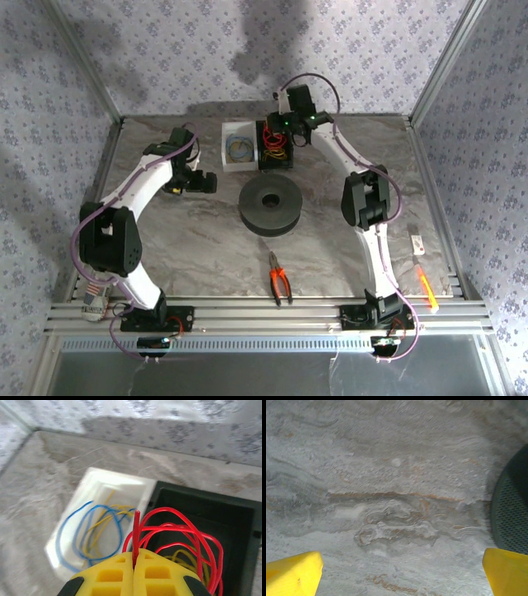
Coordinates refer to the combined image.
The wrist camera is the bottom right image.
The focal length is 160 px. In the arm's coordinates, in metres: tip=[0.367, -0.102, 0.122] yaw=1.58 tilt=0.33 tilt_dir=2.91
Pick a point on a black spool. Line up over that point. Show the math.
Black spool: pixel (511, 510)
Going straight down, the gripper lands at: (394, 515)
Gap right in the image ≈ 0.155 m
Gap up in the image ≈ 0.004 m
Image right, in the arm's axes = (cos(yaw), sin(yaw)) = (cos(1.58), sin(1.58)) = (-0.009, 1.000)
Image up, in the arm's axes = (-sin(yaw), cos(yaw)) = (-1.000, -0.009)
Move = gap right * image right + gap up * image up = 0.155 * (-0.009, 1.000) + 0.004 * (-1.000, -0.009) = (-0.005, 0.155) m
Goal = tip + move = (0.367, -0.102) + (-0.005, 0.155) = (0.362, 0.053) m
Length of the move = sqrt((-0.005)^2 + 0.155^2) = 0.155 m
Lined up already (within 0.02 m)? 0.155 >= 0.02, so no
